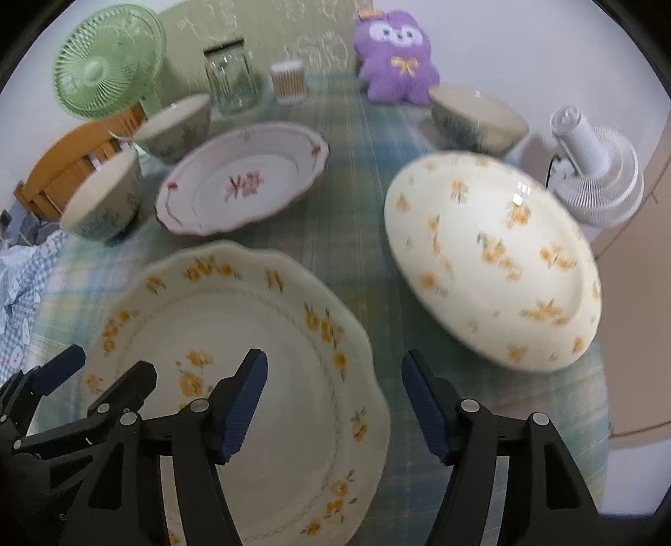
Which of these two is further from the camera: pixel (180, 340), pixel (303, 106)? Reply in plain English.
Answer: I think pixel (303, 106).
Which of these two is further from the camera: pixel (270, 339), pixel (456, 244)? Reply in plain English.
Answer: I think pixel (456, 244).
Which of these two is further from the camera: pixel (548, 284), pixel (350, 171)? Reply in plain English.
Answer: I think pixel (350, 171).
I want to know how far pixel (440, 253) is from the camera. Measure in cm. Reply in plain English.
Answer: 17.2 centimetres from the camera.
